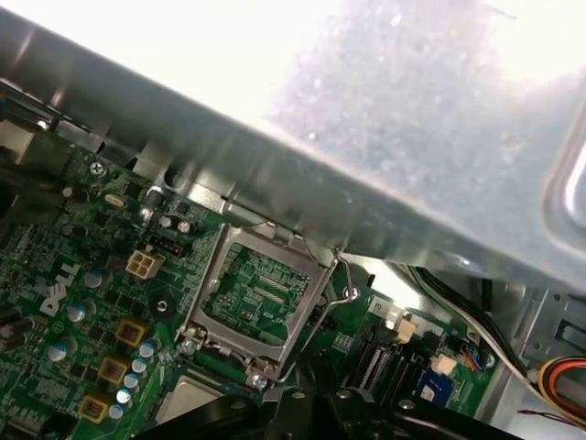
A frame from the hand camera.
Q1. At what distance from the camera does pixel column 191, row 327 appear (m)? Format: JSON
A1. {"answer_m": 0.166}

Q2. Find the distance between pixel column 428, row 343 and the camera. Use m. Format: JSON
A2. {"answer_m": 0.156}

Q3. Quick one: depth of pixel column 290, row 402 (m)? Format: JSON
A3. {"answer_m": 0.097}

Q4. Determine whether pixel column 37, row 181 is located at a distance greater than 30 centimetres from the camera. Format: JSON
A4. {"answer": false}

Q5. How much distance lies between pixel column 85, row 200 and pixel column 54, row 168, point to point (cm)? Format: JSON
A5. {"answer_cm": 1.9}

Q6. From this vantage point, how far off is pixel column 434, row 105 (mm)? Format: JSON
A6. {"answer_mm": 31}

